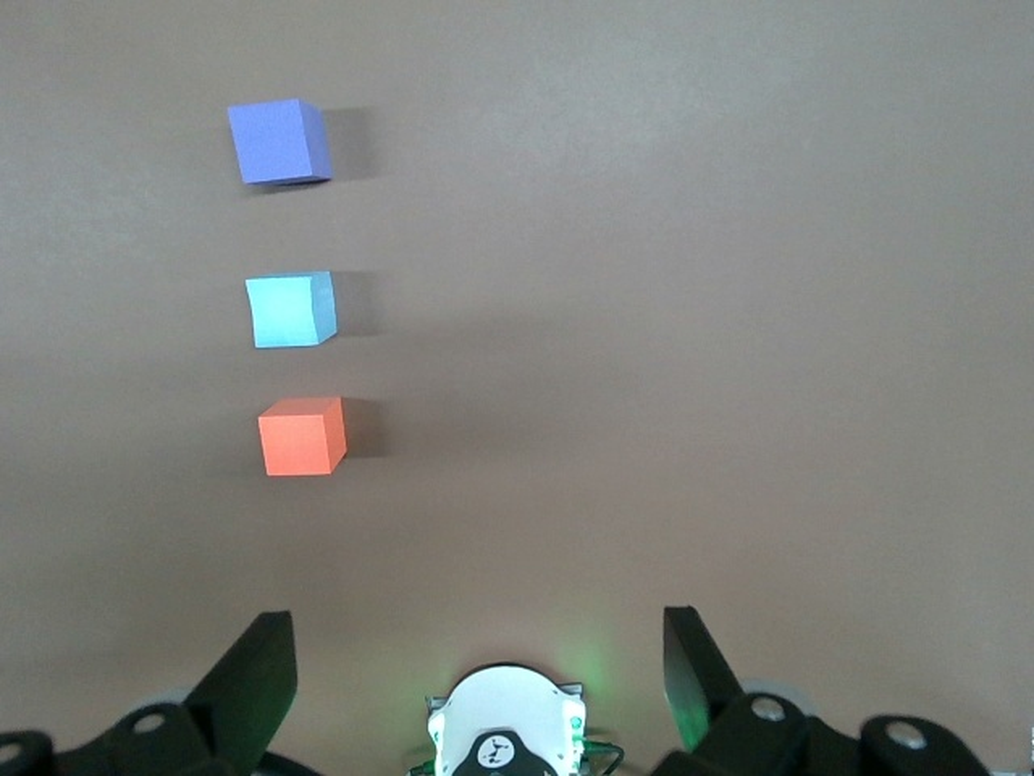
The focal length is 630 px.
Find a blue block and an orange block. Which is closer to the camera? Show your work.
Blue block: at (278, 136), depth ≈ 51.0 cm
Orange block: at (299, 429), depth ≈ 58.4 cm
Depths: 51.0 < 58.4
Closer: blue block
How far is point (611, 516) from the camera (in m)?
0.676
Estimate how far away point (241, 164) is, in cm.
51.7
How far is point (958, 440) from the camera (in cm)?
64.9
